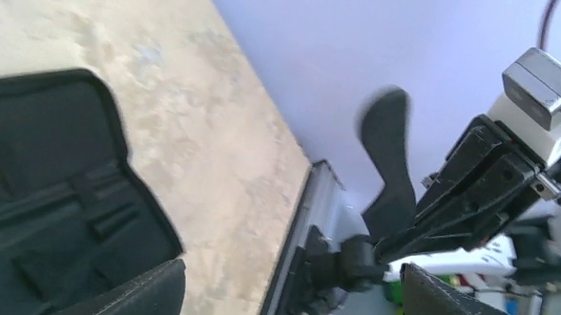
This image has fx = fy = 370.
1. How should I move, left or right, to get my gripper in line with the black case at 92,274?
left
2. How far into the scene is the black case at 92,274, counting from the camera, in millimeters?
329 mm
